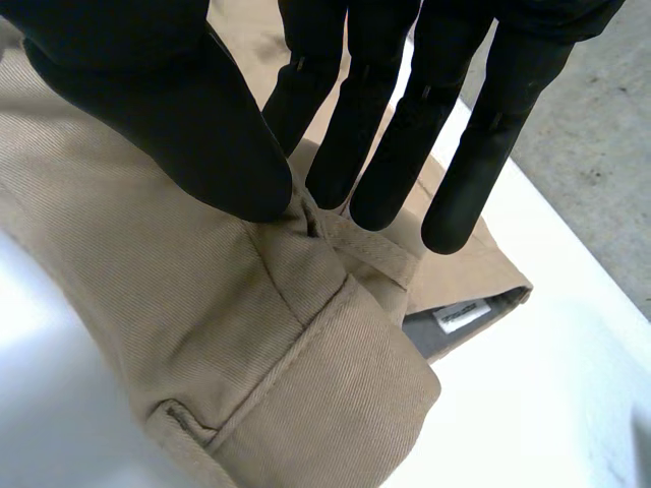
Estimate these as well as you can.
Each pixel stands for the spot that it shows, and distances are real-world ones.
A straight line from the spot at pixel 528,317 to the spot at pixel 529,119 would be 41cm long.
The spot at pixel 505,414 appears at a camera distance of 27cm.
Looking at the spot at pixel 28,459 and the spot at pixel 528,317, the camera sits closer to the spot at pixel 28,459.
Measured from the camera, the spot at pixel 558,362 is 35cm away.
By my estimate, the spot at pixel 615,117 is 56cm from the camera.
The picture puts the spot at pixel 529,119 at a depth of 64cm.
From the spot at pixel 28,459 to the spot at pixel 505,414 it is 26cm.
The z-distance from the camera to the spot at pixel 644,281 is 58cm.
